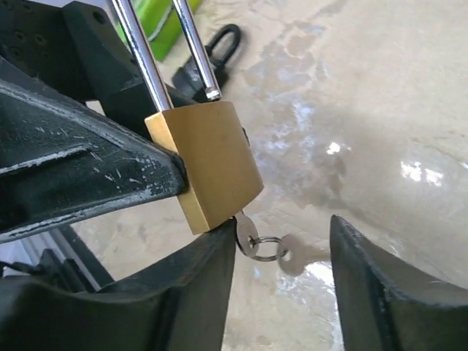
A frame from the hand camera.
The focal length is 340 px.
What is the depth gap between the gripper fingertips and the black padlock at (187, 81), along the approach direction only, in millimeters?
Estimated 213 mm.
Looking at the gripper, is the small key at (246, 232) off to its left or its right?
Left!
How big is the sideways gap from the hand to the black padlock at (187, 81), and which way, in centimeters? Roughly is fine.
For the black padlock at (187, 81): 10 cm left.
